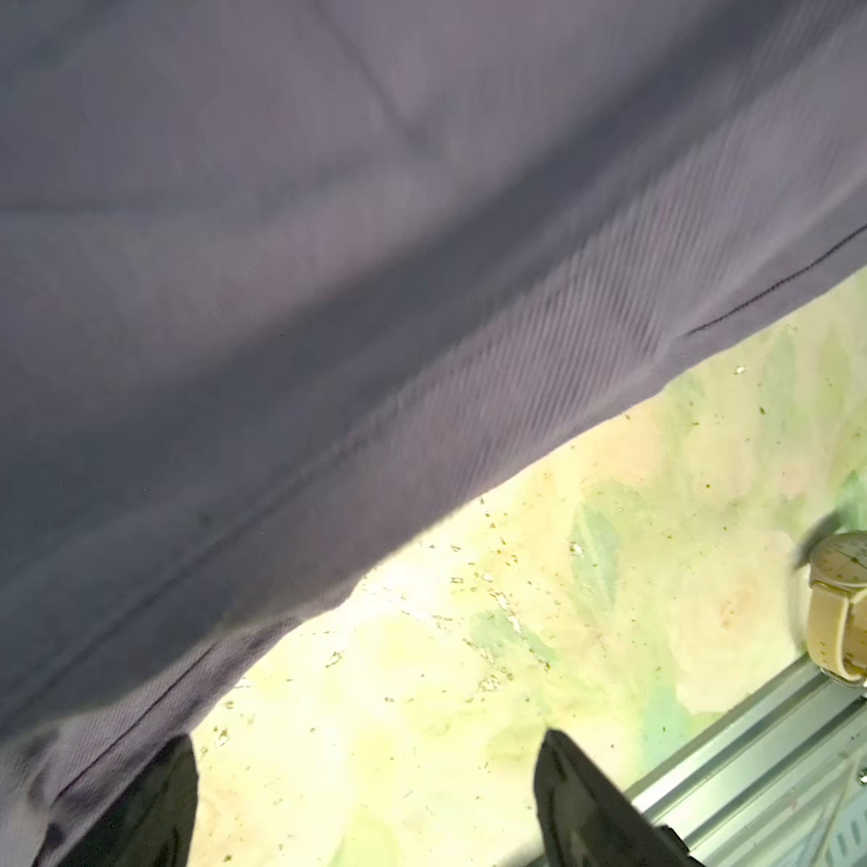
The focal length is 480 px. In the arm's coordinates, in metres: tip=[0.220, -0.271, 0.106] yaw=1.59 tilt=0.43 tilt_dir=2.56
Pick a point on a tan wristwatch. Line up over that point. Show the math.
Tan wristwatch: pixel (856, 561)
Where the gripper would land: (304, 587)
Gap right in the picture ~ 0.269 m
Gap up in the picture ~ -0.012 m (measured in the arm's xy plane; from this camera angle, the point appears above the landing spot)
Picture right, in the arm's axes = (cos(yaw), sin(yaw)) = (cos(1.59), sin(1.59)) = (-0.019, 1.000)
Picture up, in the arm's axes = (-sin(yaw), cos(yaw)) = (-1.000, -0.019)
Move = gap right * picture right + gap up * picture up = 0.269 * (-0.019, 1.000) + (-0.012) * (-1.000, -0.019) = (0.007, 0.269) m
New position = tip + move = (0.220, -0.271) + (0.007, 0.269) = (0.227, -0.002) m
Length of the move = sqrt(0.007**2 + 0.269**2) = 0.269 m
Lined up to begin with (within 0.02 m)? 0.269 >= 0.02, so no
